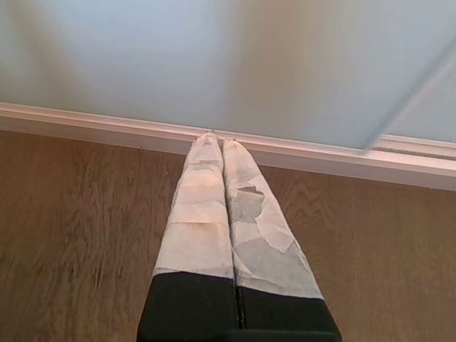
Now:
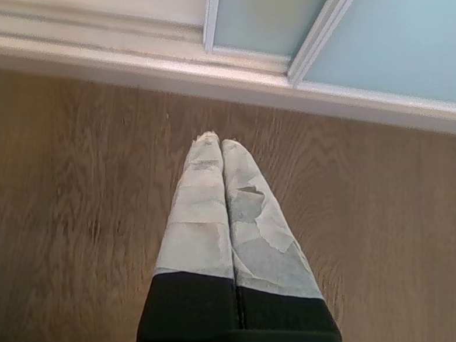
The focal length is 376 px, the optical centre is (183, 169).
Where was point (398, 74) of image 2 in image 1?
[365, 131]
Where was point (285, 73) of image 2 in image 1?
[270, 134]
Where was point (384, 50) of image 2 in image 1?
[349, 110]
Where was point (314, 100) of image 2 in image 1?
[297, 157]
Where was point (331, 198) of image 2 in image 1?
[318, 246]
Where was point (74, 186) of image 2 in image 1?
[80, 235]
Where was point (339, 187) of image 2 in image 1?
[325, 235]
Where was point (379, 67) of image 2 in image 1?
[348, 126]
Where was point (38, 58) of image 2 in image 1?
[54, 123]
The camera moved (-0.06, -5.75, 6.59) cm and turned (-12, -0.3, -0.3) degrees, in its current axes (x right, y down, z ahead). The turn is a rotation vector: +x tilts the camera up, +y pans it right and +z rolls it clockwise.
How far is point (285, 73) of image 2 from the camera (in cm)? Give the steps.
In image 1: (270, 134)
Lens distortion: small
Corrected for the turn = (270, 134) rotated by (12, 0.3, 0.3) degrees = (276, 52)
Shift in y = 52 - 73 = -21 px
Pixels from centre = 52 - 169 = -117 px
Depth = (focal length * move down - pixels from centre * move ahead) / shift = (376 * (-5.75) - (-117) * 6.59) / (-21) = (-2162 - (-771.03)) / (-21) = -1390.97 / (-21) = 66.2 cm
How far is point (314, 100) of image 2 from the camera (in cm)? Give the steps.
In image 1: (297, 157)
Lens distortion: small
Corrected for the turn = (297, 157) rotated by (12, 0.3, 0.3) degrees = (303, 77)
Shift in y = 77 - 100 = -23 px
Pixels from centre = 77 - 169 = -92 px
Depth = (focal length * move down - pixels from centre * move ahead) / shift = (376 * (-5.75) - (-92) * 6.59) / (-23) = (-2162 - (-606.28)) / (-23) = -1555.72 / (-23) = 67.6 cm
